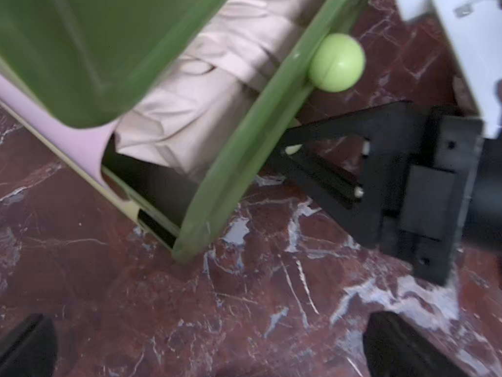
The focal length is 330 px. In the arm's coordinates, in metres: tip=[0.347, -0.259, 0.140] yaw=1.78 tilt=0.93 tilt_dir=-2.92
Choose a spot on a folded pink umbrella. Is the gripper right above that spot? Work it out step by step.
Folded pink umbrella: pixel (249, 38)
Spot straight below the gripper: (211, 323)
Gap right in the image ~ 0.016 m
Gap up in the image ~ 0.094 m
Image right, in the arm's axes = (cos(yaw), sin(yaw)) = (cos(1.78), sin(1.78)) = (-0.208, 0.978)
Image up, in the arm's axes = (-sin(yaw), cos(yaw)) = (-0.978, -0.208)
Move = gap right * image right + gap up * image up = 0.016 * (-0.208, 0.978) + 0.094 * (-0.978, -0.208) = (-0.095, -0.004) m
Goal = tip + move = (0.347, -0.259) + (-0.095, -0.004) = (0.252, -0.263) m
Distance to move = sqrt((-0.095)**2 + (-0.004)**2) = 0.095 m
Lined up (within 0.02 m)? 0.095 >= 0.02, so no
